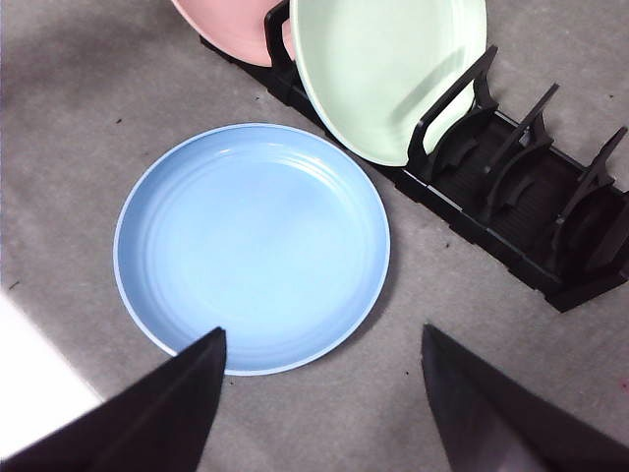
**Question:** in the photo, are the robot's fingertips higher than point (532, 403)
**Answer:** Yes.

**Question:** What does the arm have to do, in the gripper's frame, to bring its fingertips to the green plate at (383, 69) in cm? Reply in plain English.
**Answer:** My fingers reach the green plate at (383, 69) once I move 4.9 cm to the right, 6.7 cm up and 27.9 cm forward.

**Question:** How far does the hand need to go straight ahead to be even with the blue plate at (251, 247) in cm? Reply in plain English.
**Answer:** Along the gripper's pointing direction, the blue plate at (251, 247) lies ahead of the fingertips by 21.3 cm.

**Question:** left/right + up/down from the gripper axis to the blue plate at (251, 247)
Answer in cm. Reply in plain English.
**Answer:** Aligning the claw with the blue plate at (251, 247) in the end effector's frame takes 5.6 cm to the left and 6.2 cm down.

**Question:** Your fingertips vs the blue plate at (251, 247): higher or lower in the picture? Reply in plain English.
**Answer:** In the picture, the fingertips appear lower than the blue plate at (251, 247).

